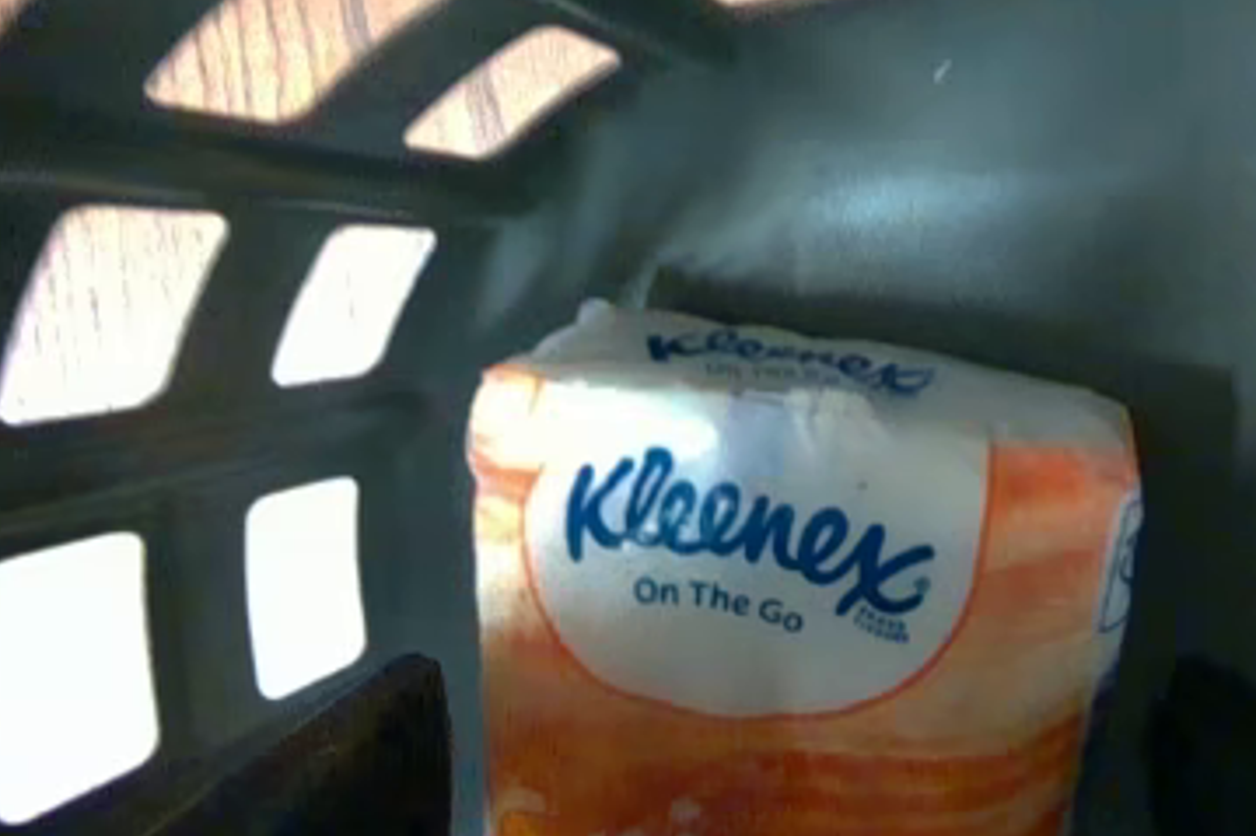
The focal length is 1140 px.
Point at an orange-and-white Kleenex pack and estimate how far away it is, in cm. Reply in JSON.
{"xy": [809, 526], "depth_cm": 8.4}
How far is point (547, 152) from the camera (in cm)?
10.5
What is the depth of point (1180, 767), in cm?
8.7
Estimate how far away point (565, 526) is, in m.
0.088
